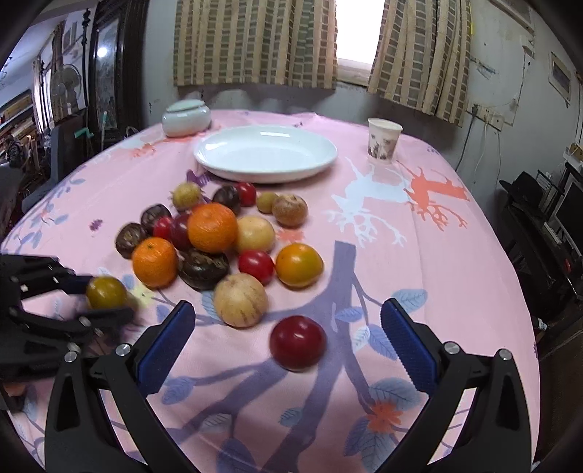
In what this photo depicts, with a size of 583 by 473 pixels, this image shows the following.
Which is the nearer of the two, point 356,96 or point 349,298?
point 349,298

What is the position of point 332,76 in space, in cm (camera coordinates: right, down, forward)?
(20.1, -74.7, 83.2)

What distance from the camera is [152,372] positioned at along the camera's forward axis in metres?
0.061

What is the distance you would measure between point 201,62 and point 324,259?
1.216m

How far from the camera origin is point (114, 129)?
1.070 m

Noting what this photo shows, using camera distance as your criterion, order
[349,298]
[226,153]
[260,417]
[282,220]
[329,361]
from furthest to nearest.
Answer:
[226,153] → [282,220] → [349,298] → [329,361] → [260,417]

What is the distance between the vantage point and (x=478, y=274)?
199 mm

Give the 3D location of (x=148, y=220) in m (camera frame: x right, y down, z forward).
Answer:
(-0.167, -0.020, 0.228)

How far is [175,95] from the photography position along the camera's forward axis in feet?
3.564

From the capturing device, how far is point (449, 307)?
0.174 m

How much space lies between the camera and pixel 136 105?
106.3cm

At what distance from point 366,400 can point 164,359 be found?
13.5 cm

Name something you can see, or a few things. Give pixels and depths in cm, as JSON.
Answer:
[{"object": "dark red fruit", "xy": [297, 343], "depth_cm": 12.9}]

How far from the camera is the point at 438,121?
801 mm

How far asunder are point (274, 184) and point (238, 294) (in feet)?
0.687

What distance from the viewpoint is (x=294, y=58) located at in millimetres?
771

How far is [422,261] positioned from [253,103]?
3.812 ft

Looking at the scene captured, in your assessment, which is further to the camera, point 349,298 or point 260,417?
point 349,298
